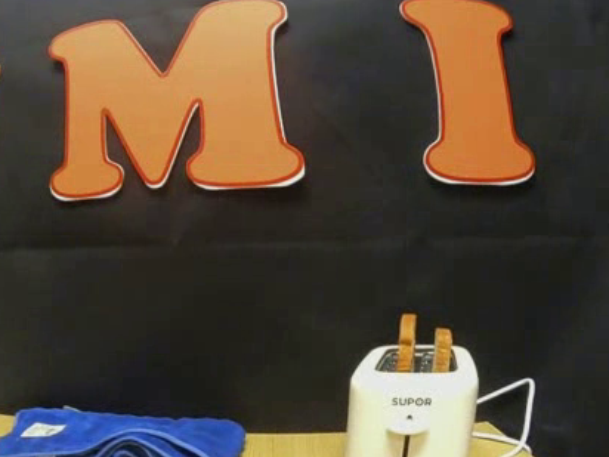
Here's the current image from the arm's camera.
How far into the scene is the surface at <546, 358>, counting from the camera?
53.7 centimetres.
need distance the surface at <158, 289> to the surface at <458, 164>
42.0 centimetres.
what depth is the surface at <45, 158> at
61.5 centimetres.
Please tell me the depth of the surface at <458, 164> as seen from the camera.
54.5 centimetres.
